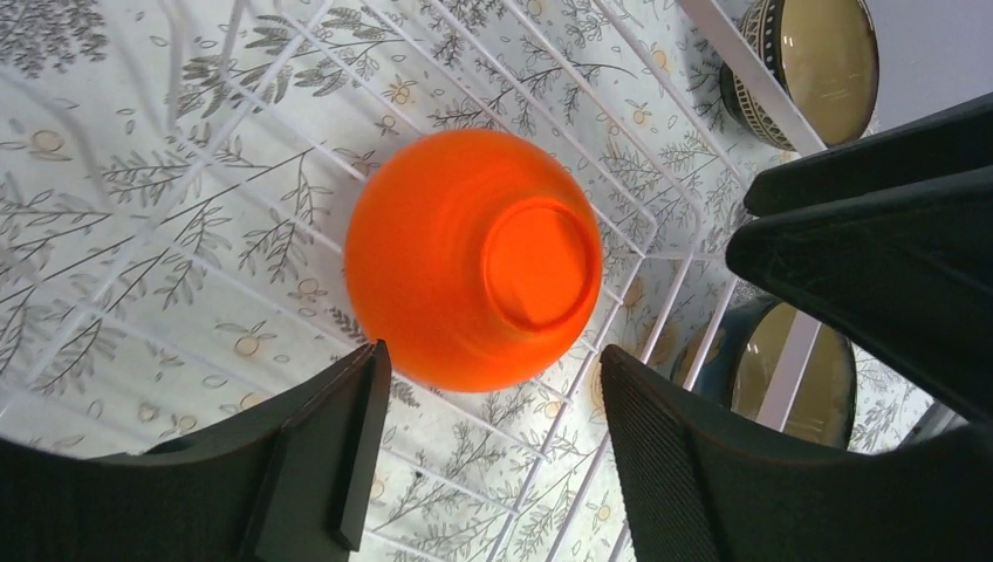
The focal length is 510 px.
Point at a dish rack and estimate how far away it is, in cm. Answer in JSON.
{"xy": [94, 321], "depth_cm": 18.0}
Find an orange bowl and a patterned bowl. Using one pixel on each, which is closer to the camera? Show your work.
Orange bowl: pixel (473, 258), depth ≈ 16.5 cm
Patterned bowl: pixel (812, 35), depth ≈ 33.1 cm
Depths: 16.5 < 33.1
Closer: orange bowl
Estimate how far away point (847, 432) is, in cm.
30.6
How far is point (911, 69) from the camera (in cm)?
46.8
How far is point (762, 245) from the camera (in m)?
0.122
